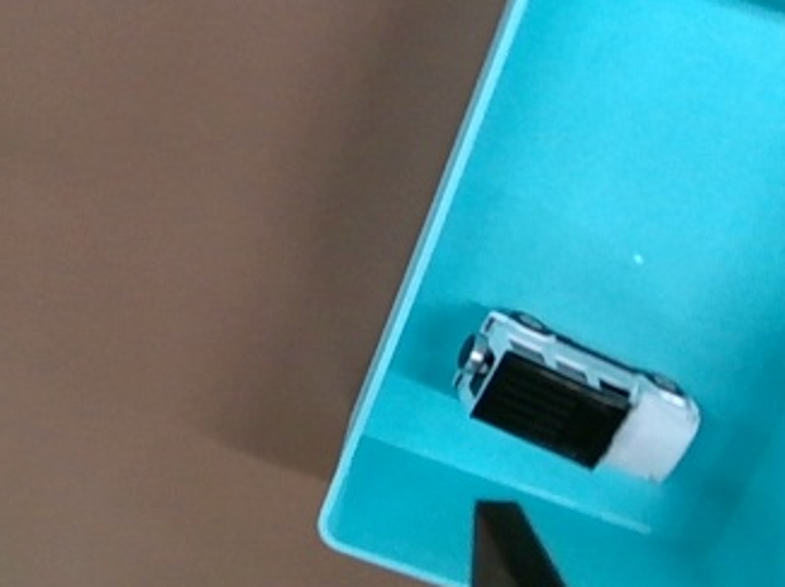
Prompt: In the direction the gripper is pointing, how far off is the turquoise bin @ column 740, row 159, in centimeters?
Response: ~31.9 centimeters

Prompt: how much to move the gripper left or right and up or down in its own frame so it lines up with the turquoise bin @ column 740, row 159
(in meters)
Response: 0.258 meters to the right, 0.034 meters up

